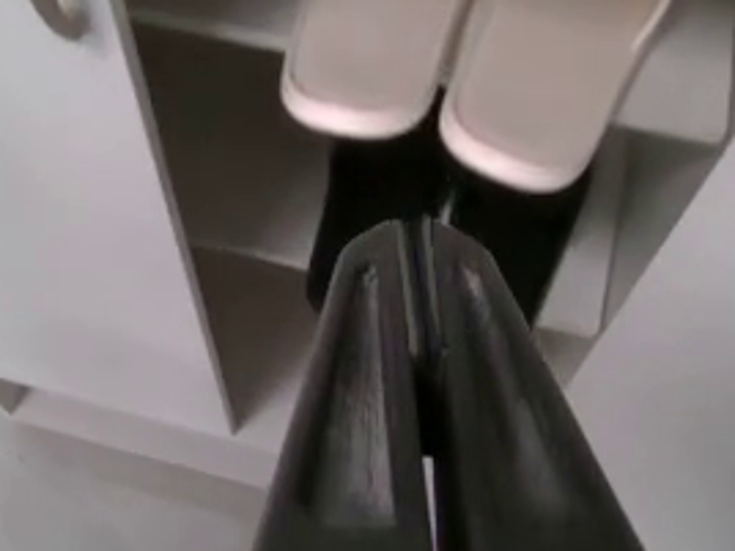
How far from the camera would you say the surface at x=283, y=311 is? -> approx. 34.8 inches
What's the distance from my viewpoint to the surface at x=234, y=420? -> approx. 31.9 inches
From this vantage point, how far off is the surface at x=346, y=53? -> approx. 17.4 inches
